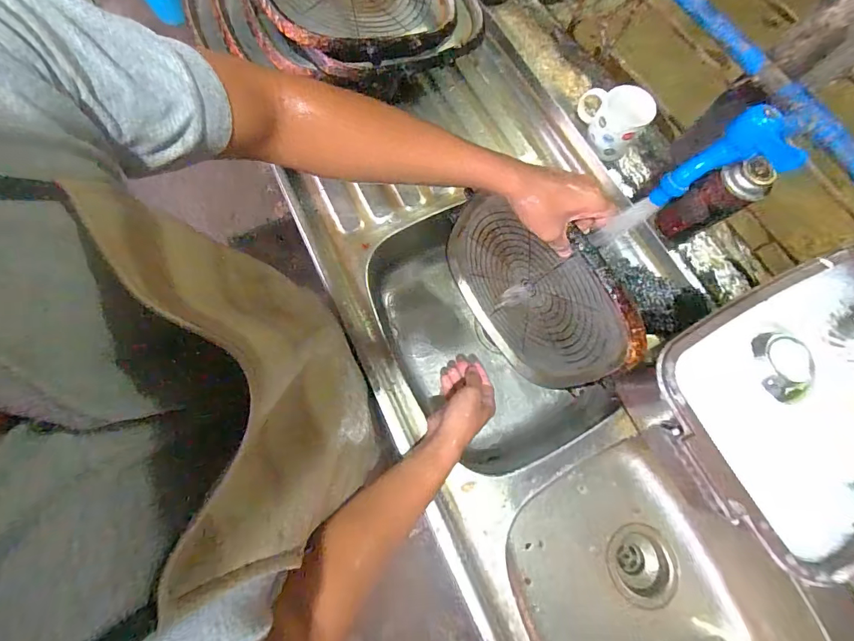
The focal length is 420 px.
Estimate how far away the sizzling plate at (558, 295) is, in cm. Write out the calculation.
Endpoints: (460, 211), (634, 366)
Physical span ≈ 33.8 cm
Span in pixels = √((634 − 460)² + (366 − 211)²) = 233 px
Depth = focal length × physical span / span in pixels = 420 × 33.8 / 233 = 60.9 cm
